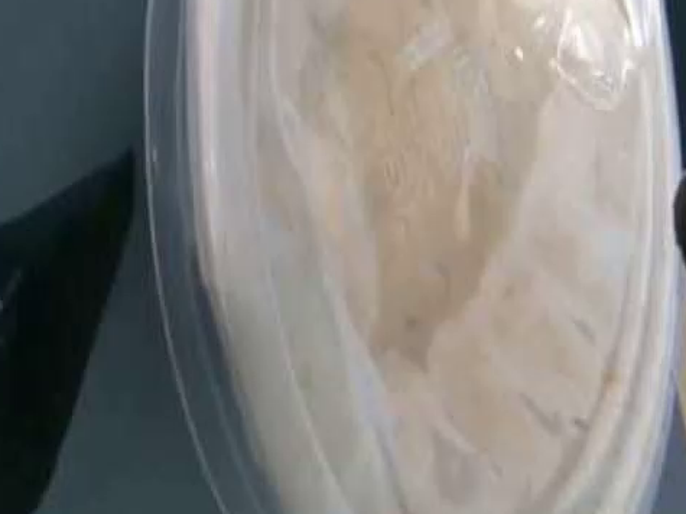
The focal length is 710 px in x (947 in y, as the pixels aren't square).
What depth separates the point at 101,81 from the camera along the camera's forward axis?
145 mm

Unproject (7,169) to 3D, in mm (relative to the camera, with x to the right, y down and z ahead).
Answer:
(-62, -12, 129)

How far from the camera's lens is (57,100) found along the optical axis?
137 millimetres

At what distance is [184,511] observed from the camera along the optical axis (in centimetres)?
15.3

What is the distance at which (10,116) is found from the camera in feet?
0.428

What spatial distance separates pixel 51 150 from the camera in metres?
0.136

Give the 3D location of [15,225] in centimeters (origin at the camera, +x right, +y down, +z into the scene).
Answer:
(-4.7, -0.3, 10.1)

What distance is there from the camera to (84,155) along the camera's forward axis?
5.55 inches

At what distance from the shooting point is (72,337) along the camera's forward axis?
0.108 m

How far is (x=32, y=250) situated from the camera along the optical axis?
0.316 feet

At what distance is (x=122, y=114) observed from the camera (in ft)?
0.485
